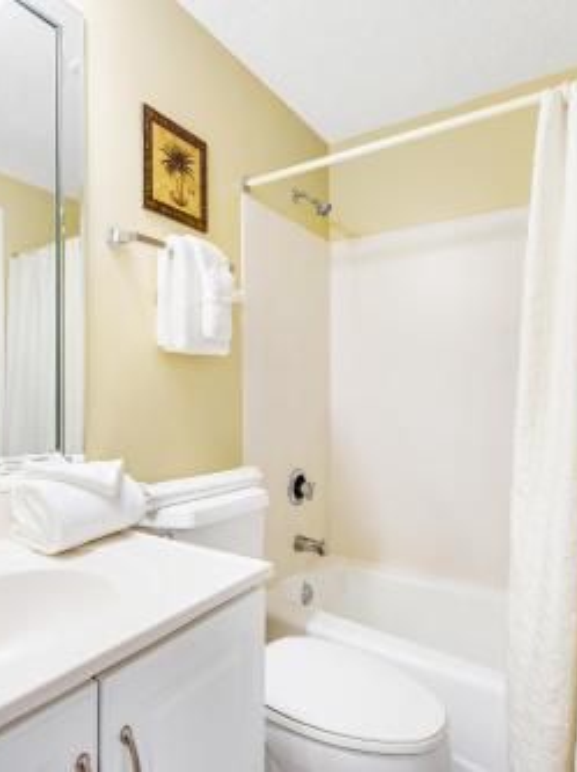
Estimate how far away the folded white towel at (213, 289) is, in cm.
139.9
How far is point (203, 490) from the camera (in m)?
1.319
